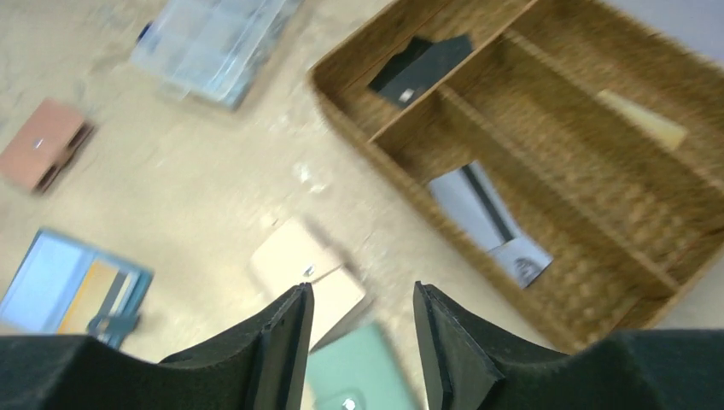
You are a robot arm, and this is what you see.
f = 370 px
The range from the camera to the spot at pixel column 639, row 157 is 12.6 inches.
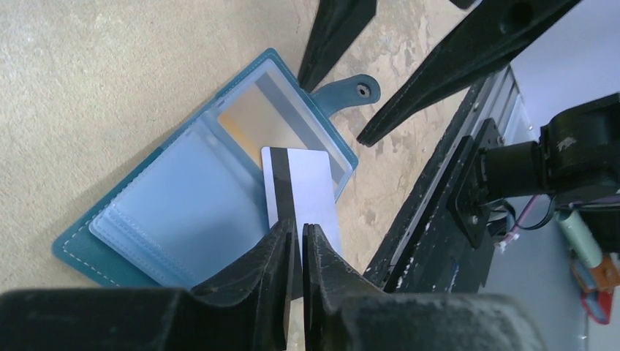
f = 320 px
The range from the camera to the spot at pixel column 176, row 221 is 5.5 inches.
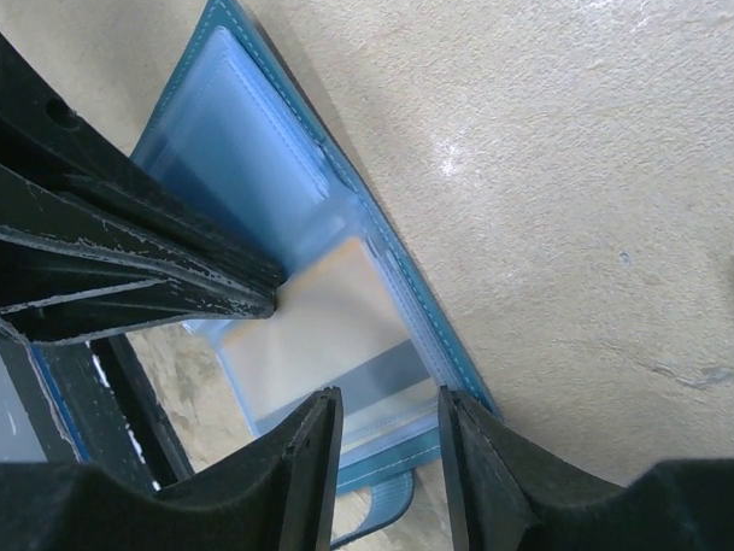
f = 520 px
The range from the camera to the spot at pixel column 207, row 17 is 6.6 inches.
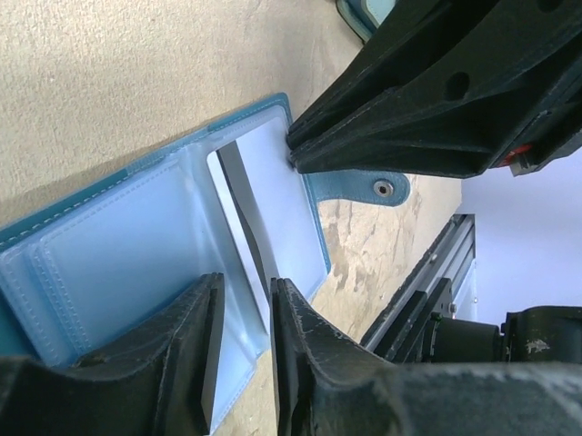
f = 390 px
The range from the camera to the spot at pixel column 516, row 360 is 13.7 inches.
